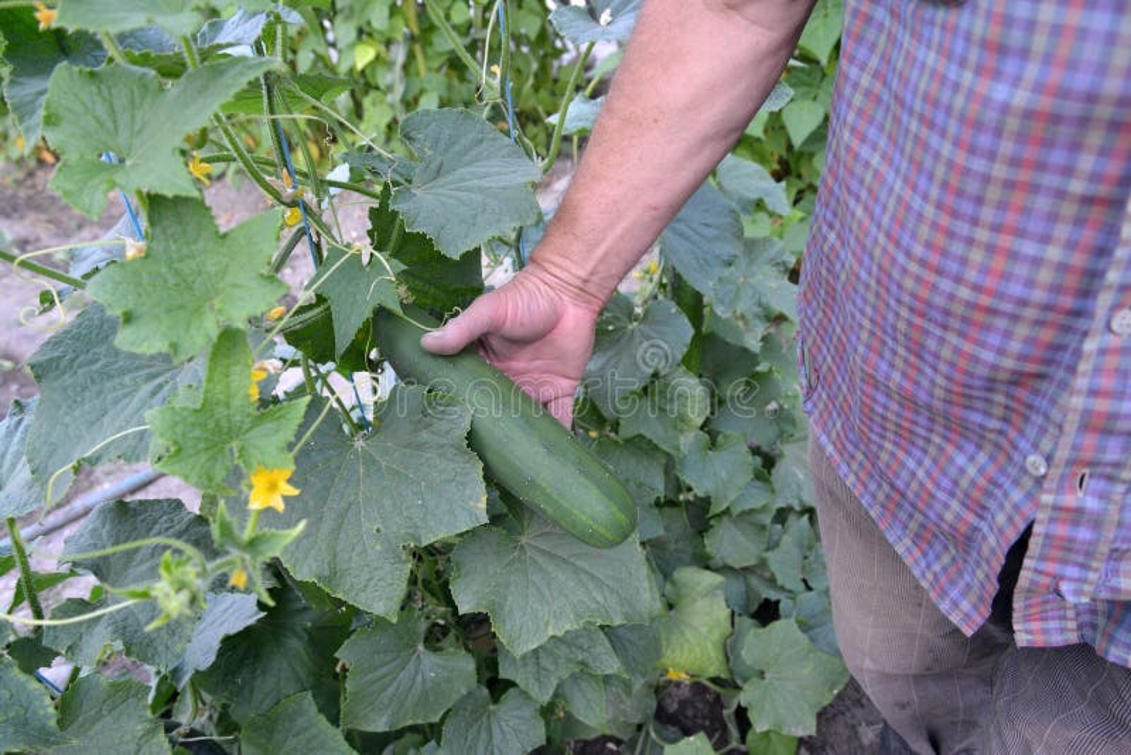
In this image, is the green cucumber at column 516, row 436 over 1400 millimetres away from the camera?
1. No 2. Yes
1.
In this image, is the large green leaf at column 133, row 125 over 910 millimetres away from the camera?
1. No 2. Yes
1.
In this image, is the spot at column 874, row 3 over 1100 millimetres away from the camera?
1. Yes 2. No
2.
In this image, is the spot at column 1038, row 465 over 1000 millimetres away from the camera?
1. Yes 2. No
2.
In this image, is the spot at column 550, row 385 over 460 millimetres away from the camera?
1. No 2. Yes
2.
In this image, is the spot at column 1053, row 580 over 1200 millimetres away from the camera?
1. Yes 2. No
2.
